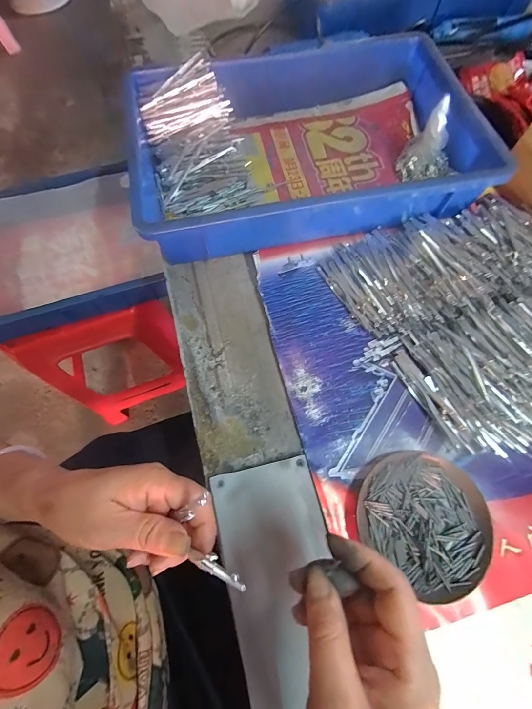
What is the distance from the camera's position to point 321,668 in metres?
0.152

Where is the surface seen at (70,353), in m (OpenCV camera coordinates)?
(-0.384, -0.001, 0.601)

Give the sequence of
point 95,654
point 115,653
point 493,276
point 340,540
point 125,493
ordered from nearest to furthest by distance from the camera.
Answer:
point 340,540
point 125,493
point 95,654
point 115,653
point 493,276

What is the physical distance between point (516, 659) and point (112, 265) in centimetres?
75.5

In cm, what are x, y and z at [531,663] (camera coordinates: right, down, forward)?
(21.7, 25.3, 25.0)

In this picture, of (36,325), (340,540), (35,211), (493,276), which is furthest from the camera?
(35,211)

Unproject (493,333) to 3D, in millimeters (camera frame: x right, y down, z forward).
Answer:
(247, -23, 332)

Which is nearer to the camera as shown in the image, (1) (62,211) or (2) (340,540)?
(2) (340,540)

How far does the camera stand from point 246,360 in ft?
1.122

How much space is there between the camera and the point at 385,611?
0.167 metres

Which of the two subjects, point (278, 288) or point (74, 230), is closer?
point (278, 288)

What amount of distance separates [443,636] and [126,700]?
0.933 ft

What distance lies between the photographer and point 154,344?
647 millimetres

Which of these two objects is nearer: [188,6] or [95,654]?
[95,654]

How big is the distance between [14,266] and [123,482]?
23.41 inches

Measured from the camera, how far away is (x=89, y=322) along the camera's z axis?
554 mm

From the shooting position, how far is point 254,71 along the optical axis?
438 mm

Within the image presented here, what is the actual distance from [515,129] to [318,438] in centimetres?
49.4

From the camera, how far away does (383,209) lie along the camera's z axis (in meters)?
0.366

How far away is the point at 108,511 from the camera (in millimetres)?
205

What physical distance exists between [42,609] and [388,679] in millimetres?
243

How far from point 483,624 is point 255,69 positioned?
27.08 inches

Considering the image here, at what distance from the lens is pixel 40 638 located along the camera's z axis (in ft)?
0.714
